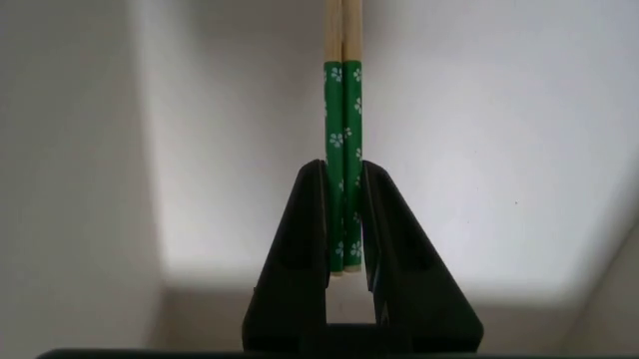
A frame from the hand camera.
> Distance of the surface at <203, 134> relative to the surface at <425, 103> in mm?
approx. 124 mm
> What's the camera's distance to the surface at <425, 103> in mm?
approx. 177 mm
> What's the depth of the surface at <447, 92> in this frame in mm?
approx. 175 mm
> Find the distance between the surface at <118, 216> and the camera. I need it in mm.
approx. 165 mm
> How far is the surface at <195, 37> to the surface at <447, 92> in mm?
approx. 133 mm
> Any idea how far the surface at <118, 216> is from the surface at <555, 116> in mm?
approx. 244 mm
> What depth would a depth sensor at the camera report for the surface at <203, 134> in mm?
approx. 181 mm
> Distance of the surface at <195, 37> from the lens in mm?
approx. 157 mm
